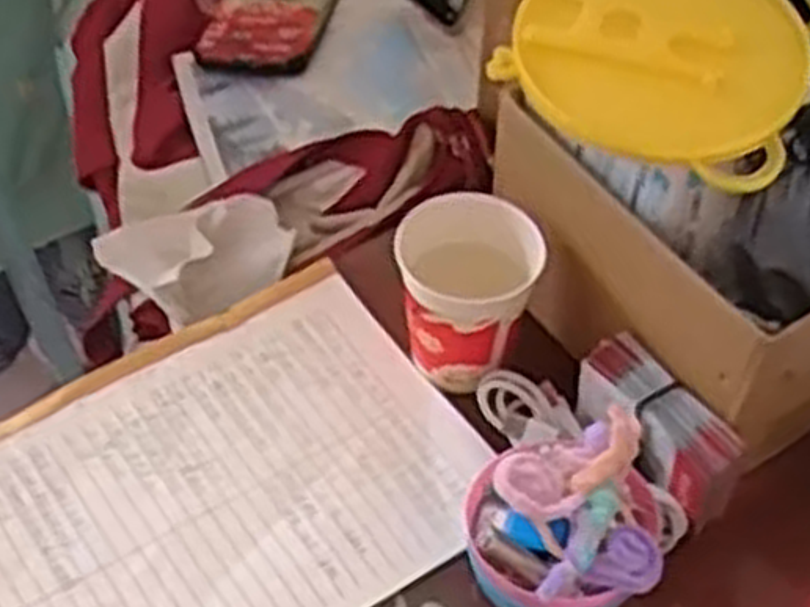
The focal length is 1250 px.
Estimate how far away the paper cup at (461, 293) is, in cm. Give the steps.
Opposite edges: (469, 192), (469, 393)
Real size ~ 10.4 cm
Size in the image = 393 - 192 = 201 px
Depth = focal length * real size / size in the image = 1250 * 10.4 / 201 = 64.7 cm
